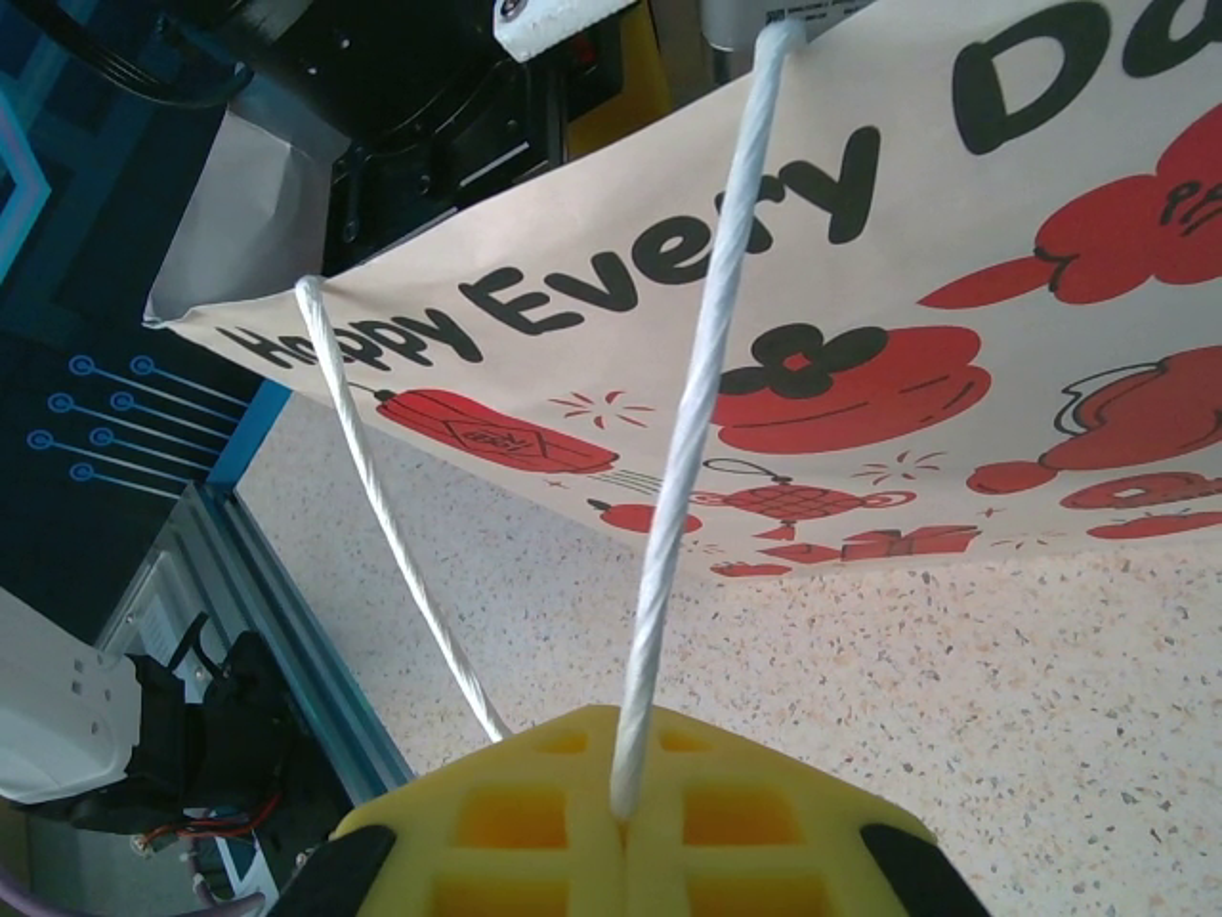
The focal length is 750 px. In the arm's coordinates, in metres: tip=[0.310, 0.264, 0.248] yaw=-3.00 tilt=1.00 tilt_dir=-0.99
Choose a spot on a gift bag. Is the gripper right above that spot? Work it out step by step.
Gift bag: pixel (858, 325)
Spot straight below the gripper: (978, 766)
Offset right in the image ≈ 0.029 m, ignoring height (the point only appears left of the landing spot because of the viewpoint)
Offset up in the image ≈ 0.064 m
Image right, in the arm's axes = (cos(yaw), sin(yaw)) = (cos(-3.00), sin(-3.00)) = (-0.990, -0.141)
Image up, in the arm's axes = (-sin(yaw), cos(yaw)) = (0.141, -0.990)
Move = offset right * image right + offset up * image up = 0.029 * (-0.990, -0.141) + 0.064 * (0.141, -0.990) = (-0.020, -0.067) m
New position = tip + move = (0.310, 0.264) + (-0.020, -0.067) = (0.290, 0.197) m
Length of the move = sqrt((-0.020)^2 + (-0.067)^2) = 0.070 m
Lined up (within 0.02 m)? 0.070 >= 0.02, so no
